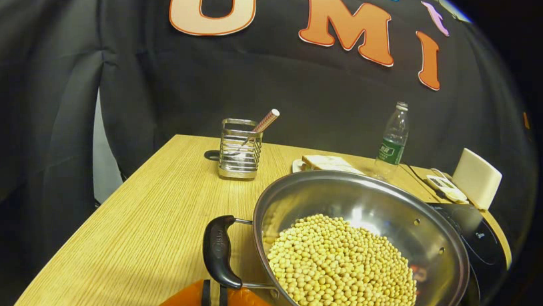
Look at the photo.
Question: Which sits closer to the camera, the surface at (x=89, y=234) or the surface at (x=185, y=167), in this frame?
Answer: That would be the surface at (x=89, y=234).

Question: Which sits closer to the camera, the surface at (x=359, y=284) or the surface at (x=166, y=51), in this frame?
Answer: That would be the surface at (x=359, y=284).

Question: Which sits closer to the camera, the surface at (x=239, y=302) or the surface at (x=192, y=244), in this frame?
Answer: That would be the surface at (x=239, y=302).

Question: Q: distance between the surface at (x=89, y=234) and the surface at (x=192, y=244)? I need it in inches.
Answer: Roughly 5.1 in.

